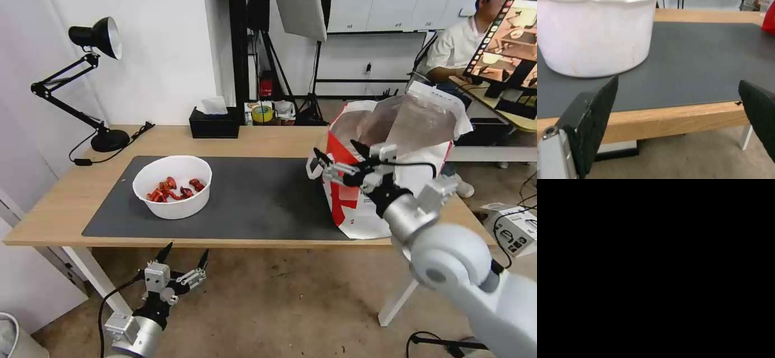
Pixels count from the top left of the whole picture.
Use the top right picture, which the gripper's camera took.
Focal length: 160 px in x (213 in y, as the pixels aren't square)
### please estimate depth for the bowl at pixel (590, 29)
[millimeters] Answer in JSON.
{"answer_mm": 220}

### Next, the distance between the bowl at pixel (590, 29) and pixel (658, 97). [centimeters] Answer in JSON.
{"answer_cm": 11.8}

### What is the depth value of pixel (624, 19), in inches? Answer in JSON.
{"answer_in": 9.0}

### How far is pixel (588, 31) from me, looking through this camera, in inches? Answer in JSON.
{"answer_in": 8.7}

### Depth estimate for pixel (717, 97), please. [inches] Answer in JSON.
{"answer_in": 9.4}

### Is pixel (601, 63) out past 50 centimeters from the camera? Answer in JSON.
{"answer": false}

